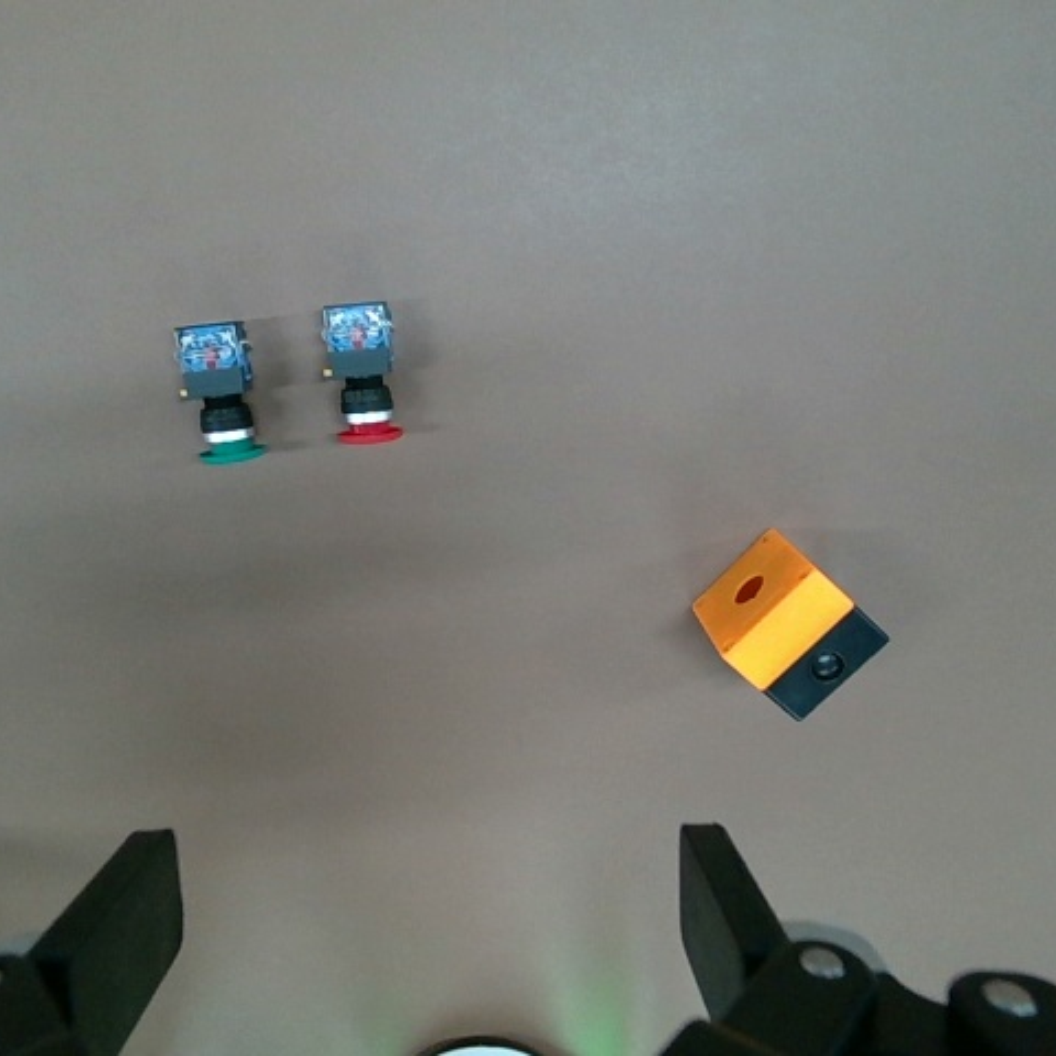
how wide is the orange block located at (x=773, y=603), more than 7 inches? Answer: no
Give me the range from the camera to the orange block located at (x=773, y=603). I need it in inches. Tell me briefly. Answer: The estimated depth of the orange block located at (x=773, y=603) from the camera is 18.7 inches.
